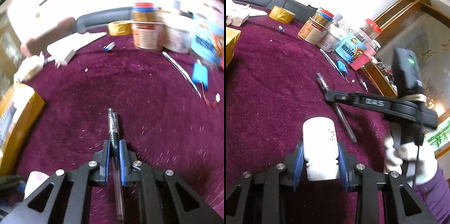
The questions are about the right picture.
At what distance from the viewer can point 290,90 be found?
0.524ft

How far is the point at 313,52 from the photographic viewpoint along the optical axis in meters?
0.316

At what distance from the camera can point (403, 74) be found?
130 mm

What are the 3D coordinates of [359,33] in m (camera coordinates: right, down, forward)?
(0.095, -0.298, 0.366)

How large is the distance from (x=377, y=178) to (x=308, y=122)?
8.3 cm

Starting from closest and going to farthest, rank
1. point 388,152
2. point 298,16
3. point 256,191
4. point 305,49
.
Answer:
1. point 256,191
2. point 388,152
3. point 305,49
4. point 298,16

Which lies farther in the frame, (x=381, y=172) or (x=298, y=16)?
(x=298, y=16)

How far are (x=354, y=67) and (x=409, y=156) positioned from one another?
0.462m

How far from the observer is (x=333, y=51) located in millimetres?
428

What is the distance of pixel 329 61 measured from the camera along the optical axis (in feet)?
1.171

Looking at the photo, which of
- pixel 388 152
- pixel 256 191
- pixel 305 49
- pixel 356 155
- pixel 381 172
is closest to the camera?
pixel 256 191

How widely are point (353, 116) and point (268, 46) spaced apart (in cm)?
23.8

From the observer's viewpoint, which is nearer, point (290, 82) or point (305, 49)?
point (290, 82)

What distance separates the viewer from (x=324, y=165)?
9.1 centimetres

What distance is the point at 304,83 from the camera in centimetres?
19.5

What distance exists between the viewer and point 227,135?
65 mm

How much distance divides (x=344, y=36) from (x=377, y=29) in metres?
0.140

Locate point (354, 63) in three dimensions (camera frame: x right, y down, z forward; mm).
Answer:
(81, -219, 501)

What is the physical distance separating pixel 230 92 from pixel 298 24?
0.520 m

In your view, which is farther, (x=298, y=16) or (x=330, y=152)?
(x=298, y=16)

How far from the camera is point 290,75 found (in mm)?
179

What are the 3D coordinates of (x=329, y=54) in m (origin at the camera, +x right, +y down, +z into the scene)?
(-0.027, -0.228, 0.419)

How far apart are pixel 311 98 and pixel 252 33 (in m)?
0.212
